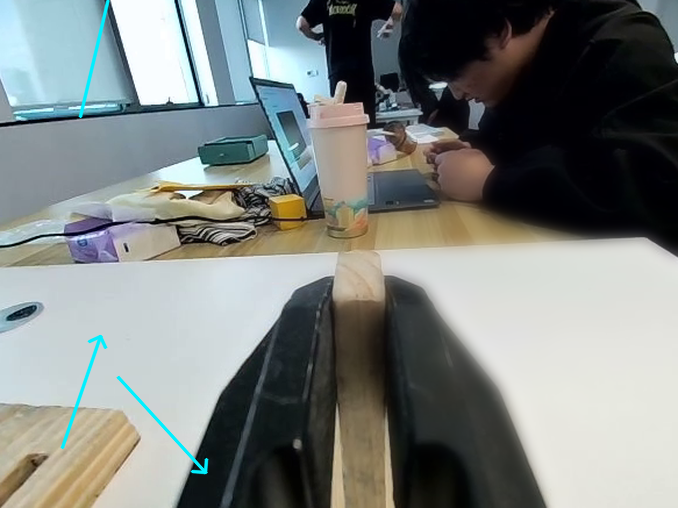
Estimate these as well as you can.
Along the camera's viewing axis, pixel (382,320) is 8.2 cm out.
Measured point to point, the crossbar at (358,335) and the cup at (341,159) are 42.2 cm apart.
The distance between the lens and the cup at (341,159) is 48.0 cm.
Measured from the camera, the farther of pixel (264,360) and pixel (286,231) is pixel (286,231).
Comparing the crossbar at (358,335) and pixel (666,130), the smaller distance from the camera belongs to the crossbar at (358,335).
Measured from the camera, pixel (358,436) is 9.3 cm away.
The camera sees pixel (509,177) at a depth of 52.7 cm.
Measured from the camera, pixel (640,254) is 33.9 cm away.
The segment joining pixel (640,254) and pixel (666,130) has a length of 19.3 cm.
